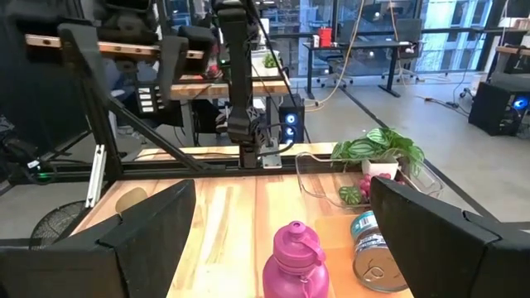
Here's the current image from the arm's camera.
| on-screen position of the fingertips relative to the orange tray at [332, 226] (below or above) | Above. |
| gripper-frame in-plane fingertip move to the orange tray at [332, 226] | Go 4 inches right and 9 inches down. |
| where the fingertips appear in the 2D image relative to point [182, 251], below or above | Above. |
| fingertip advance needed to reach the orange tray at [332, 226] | 12 inches. |
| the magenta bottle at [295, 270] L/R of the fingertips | Right. |
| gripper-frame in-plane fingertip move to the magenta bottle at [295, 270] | Right by 1 inch; down by 6 inches. |
